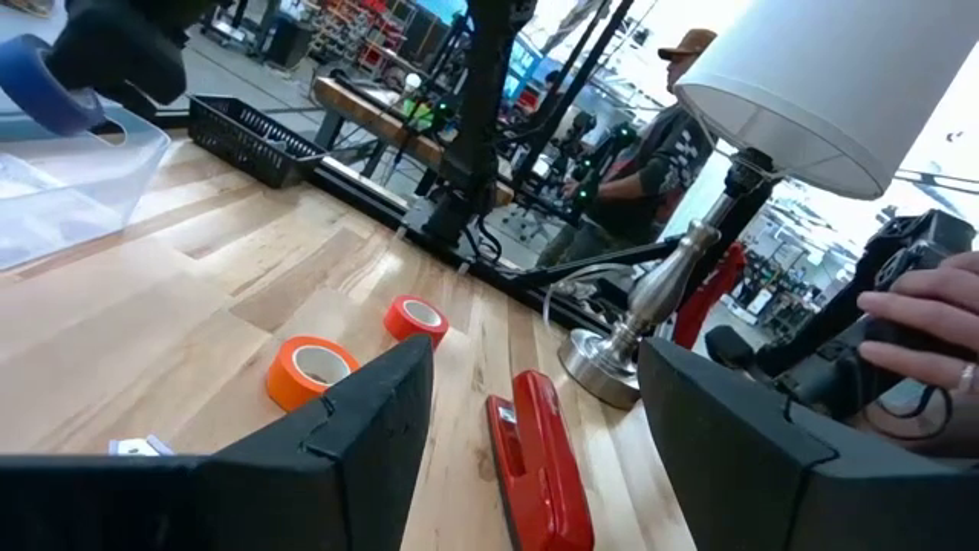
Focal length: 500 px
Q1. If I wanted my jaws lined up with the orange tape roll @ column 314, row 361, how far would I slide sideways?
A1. Left 5.6 in

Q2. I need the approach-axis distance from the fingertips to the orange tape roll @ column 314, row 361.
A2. 8.9 in

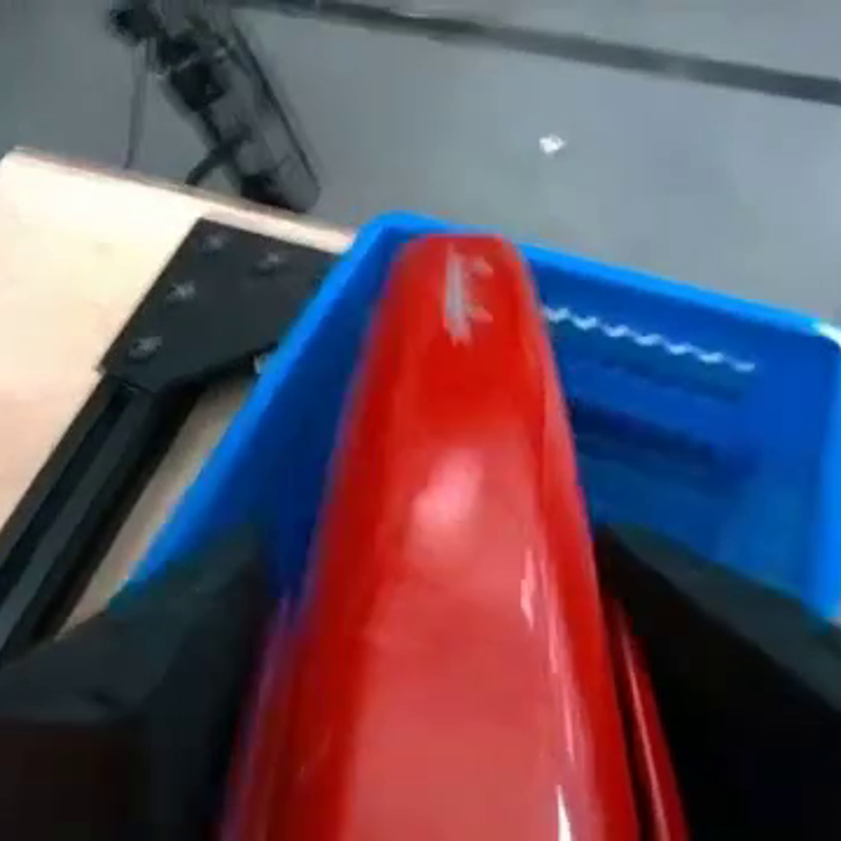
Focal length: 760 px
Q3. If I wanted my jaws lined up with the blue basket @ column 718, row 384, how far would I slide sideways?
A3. Right 2.7 in

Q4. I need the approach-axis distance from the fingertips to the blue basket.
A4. 2.3 in

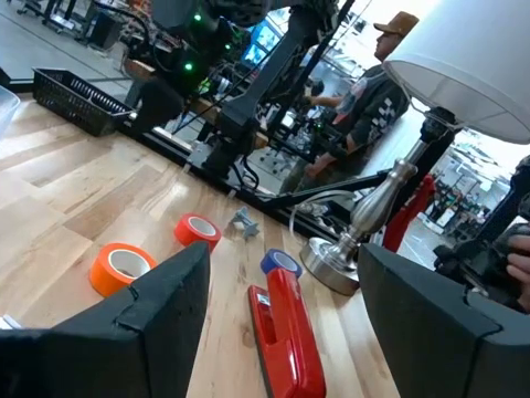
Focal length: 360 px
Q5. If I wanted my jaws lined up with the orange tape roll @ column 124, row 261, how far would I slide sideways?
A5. Left 5.6 in

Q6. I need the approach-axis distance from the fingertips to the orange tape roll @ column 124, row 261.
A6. 8.9 in

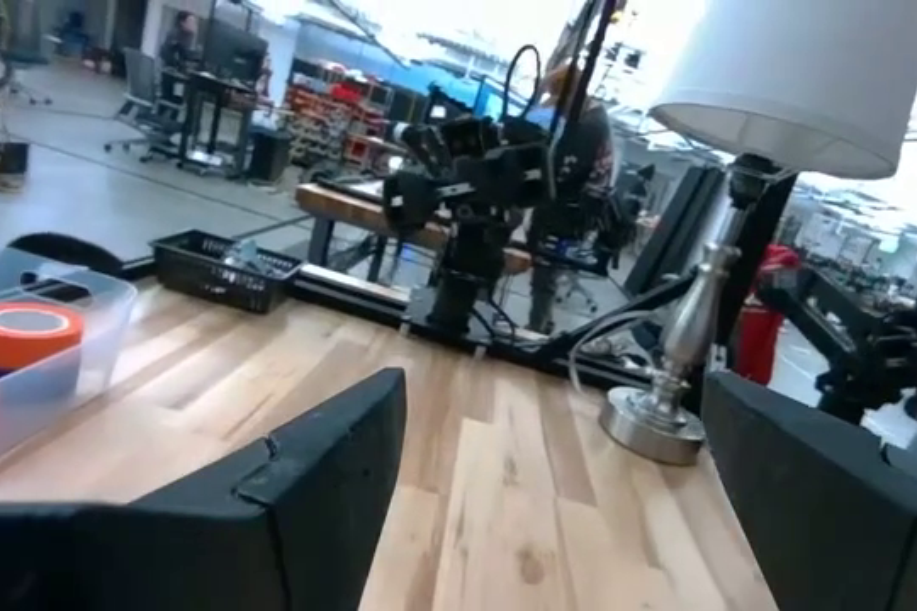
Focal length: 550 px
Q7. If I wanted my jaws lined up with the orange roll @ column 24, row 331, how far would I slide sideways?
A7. Left 13.9 in

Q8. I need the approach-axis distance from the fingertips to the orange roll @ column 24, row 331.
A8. 10.0 in

